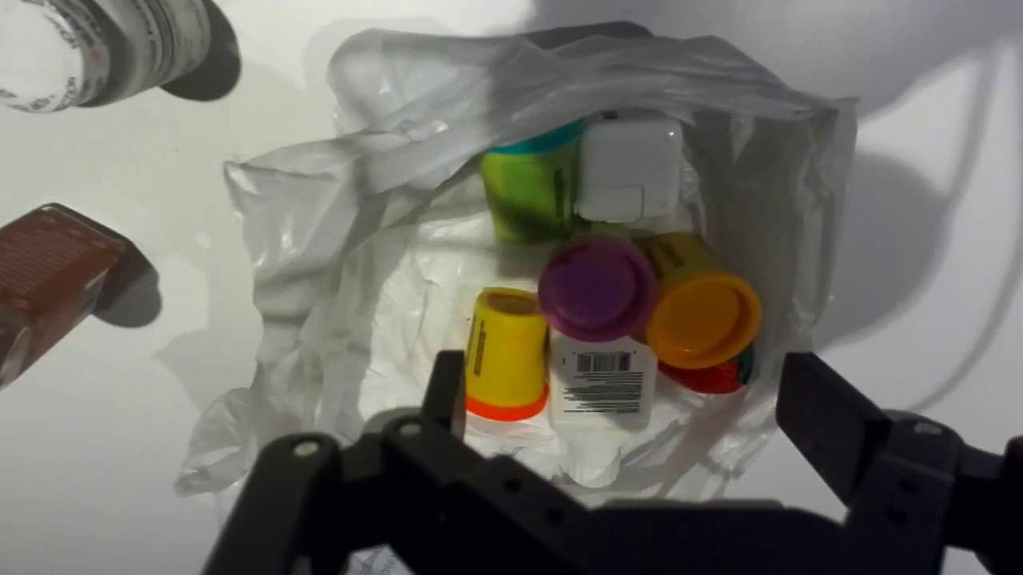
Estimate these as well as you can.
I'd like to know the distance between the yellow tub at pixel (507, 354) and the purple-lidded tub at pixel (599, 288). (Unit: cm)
6.1 cm.
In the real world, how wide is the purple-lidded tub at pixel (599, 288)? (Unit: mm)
51 mm.
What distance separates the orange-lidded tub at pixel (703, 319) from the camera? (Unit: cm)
26.0 cm.
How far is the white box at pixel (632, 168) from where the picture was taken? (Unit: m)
0.250 m.
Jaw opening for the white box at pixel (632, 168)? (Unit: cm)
4.4 cm.
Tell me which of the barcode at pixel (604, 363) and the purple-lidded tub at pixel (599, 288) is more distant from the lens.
The barcode.
